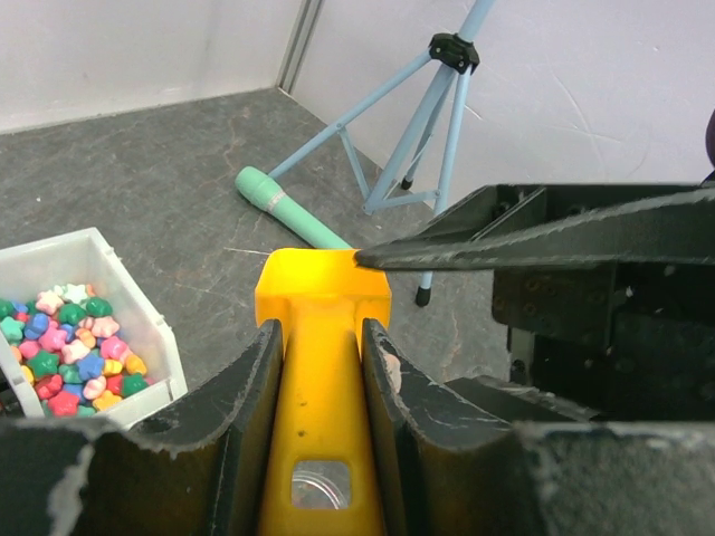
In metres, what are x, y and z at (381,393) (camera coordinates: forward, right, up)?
(0.091, 0.004, -0.024)

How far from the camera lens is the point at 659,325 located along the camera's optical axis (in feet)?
0.518

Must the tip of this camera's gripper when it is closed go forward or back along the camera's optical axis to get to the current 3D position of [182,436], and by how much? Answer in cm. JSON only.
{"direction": "back", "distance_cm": 8.2}

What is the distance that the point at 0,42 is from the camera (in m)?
0.535

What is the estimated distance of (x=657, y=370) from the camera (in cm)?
15.9

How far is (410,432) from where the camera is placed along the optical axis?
0.223 ft

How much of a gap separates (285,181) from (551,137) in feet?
1.363

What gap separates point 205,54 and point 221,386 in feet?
2.705

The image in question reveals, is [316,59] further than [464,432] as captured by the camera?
Yes

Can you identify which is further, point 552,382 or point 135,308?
point 135,308

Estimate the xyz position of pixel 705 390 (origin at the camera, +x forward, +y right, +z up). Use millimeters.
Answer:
(149, 104, -37)

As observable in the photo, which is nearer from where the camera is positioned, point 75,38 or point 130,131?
point 75,38

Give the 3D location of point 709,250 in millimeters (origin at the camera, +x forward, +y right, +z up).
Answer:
(138, 97, 5)

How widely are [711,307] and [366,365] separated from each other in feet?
0.372

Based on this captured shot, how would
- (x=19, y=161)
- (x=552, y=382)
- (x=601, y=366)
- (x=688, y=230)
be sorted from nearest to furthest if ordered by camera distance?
(x=688, y=230)
(x=601, y=366)
(x=552, y=382)
(x=19, y=161)

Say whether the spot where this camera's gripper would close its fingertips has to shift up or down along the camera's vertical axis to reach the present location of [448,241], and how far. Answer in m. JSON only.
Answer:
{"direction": "up", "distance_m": 0.028}

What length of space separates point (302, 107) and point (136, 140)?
35.8 centimetres

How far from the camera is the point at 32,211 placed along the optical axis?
51.8 centimetres

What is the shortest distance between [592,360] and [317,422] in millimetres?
109

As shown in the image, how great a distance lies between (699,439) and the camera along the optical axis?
1.37 inches

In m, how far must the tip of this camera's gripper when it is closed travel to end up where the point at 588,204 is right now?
0.105

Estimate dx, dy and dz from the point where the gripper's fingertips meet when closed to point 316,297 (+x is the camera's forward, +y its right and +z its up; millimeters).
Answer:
(29, -4, 8)

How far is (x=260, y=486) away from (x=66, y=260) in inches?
16.90

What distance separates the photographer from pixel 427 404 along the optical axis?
0.085m

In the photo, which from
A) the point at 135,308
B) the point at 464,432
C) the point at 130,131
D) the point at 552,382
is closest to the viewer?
the point at 464,432

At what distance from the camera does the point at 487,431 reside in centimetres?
7.0

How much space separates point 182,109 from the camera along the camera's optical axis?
0.770 metres
